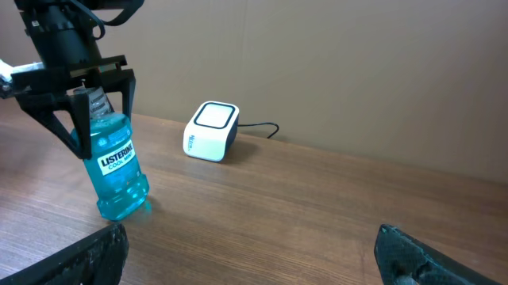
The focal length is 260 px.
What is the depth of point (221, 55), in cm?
62.3
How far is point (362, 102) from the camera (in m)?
0.582
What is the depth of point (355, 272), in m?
0.310
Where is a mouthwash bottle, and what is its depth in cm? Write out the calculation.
Position in the image: (117, 176)
Edge pixels: (91, 89), (128, 214)
Size in the image = sqrt((128 - 91)**2 + (214 - 89)**2) = 130 px
Actual size ~ 17.0 cm
Depth = focal length * actual size / size in the image = 260 * 17.0 / 130 = 34.0 cm
